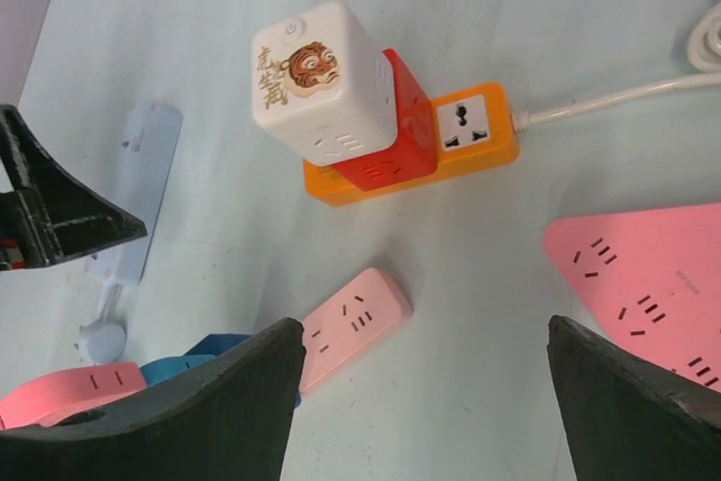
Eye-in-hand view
1. Which way, right or left, would I slide the gripper in a photo edit to move it away from the adaptor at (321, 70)?
Right.
2. Shifting the pink triangular socket block at (678, 272) which way, left or right in the camera view, would widen the horizontal gap between it and the adaptor?
Right.
3. Would the pink triangular socket block at (678, 272) survive a crop that discards everything to the left of the gripper?
Yes.
